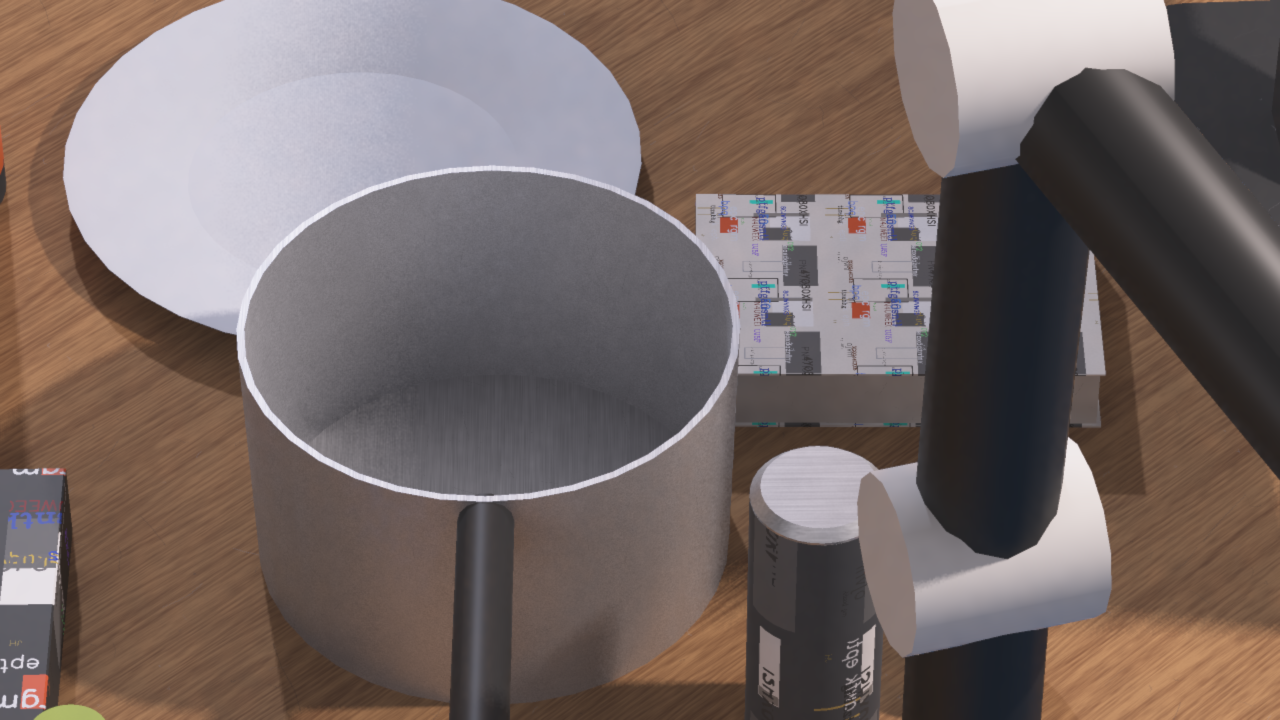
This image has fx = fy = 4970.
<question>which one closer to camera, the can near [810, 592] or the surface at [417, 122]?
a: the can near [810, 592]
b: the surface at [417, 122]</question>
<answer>a</answer>
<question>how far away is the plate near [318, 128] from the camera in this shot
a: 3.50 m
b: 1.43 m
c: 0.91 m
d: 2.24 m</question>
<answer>d</answer>
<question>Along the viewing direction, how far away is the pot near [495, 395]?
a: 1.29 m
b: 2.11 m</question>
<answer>b</answer>
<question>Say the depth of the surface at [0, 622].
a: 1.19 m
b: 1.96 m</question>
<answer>b</answer>
